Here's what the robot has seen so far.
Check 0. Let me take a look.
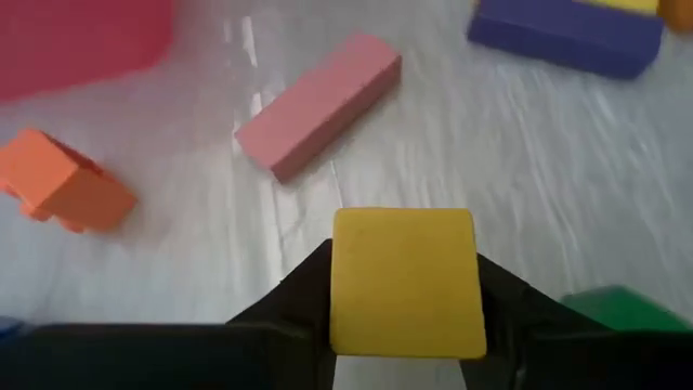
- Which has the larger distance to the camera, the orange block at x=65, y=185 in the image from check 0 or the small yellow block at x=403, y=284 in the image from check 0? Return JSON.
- {"value": "orange block"}
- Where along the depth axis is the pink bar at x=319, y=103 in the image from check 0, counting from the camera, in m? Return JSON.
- {"value_m": 0.143}
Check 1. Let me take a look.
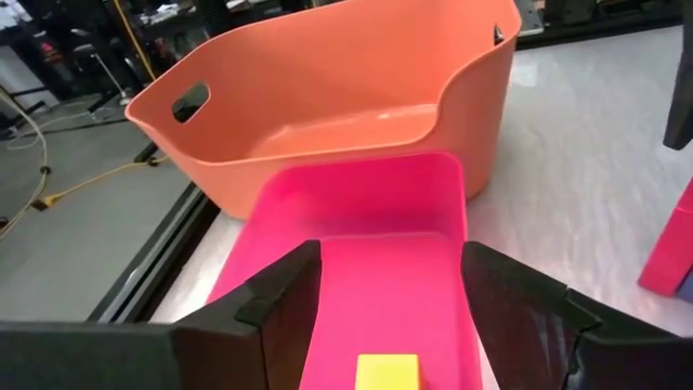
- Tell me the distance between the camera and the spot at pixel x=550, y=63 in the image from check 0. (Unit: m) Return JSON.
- {"value_m": 0.161}
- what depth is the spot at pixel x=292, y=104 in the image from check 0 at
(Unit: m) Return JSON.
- {"value_m": 0.144}
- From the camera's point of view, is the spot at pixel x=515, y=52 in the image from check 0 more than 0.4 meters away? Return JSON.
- {"value": false}
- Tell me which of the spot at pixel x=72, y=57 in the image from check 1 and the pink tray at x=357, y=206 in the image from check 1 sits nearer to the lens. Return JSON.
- {"value": "pink tray at x=357, y=206 in the image from check 1"}
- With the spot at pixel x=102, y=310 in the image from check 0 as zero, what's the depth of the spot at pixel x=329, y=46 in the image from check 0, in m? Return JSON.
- {"value_m": 0.040}
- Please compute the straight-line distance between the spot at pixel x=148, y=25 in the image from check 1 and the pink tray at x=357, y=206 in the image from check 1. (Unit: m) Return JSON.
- {"value_m": 2.104}
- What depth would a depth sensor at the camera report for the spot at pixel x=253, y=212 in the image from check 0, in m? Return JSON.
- {"value_m": 0.145}
